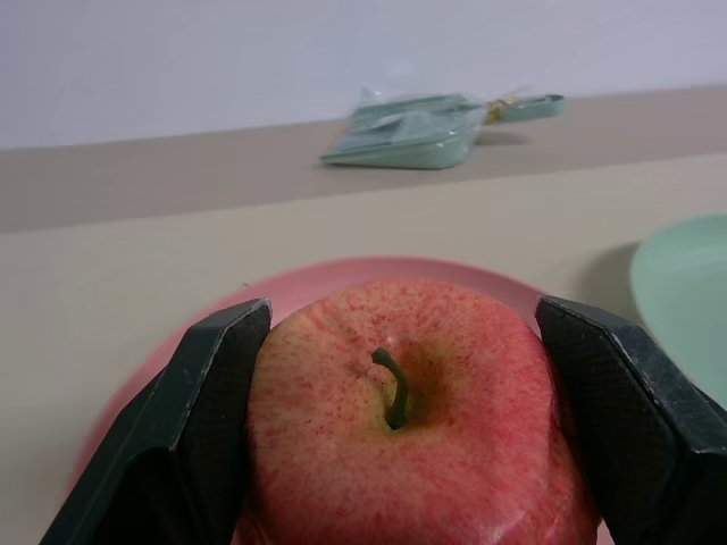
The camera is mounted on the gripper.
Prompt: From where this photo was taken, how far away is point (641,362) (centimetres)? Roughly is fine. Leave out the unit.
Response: 7

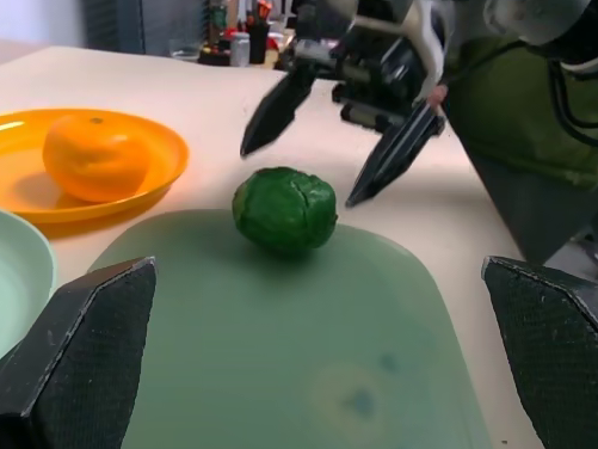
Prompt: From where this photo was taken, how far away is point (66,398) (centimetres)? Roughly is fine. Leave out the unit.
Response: 6

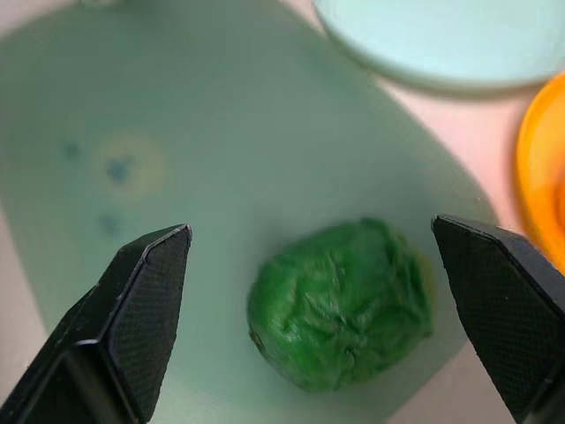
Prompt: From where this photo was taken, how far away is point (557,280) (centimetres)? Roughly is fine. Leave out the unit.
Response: 6

